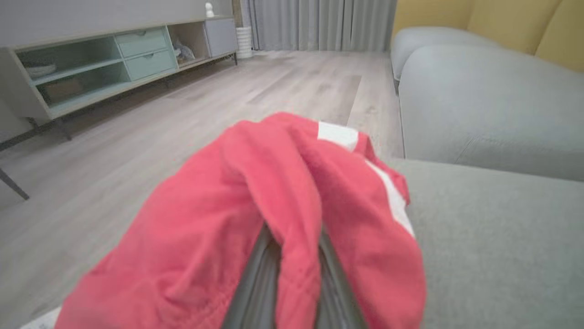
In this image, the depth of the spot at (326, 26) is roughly 3.05 m.
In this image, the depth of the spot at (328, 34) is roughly 3.09 m.
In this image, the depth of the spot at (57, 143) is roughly 1.22 m.
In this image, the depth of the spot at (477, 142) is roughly 0.42 m.
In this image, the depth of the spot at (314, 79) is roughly 1.98 m.
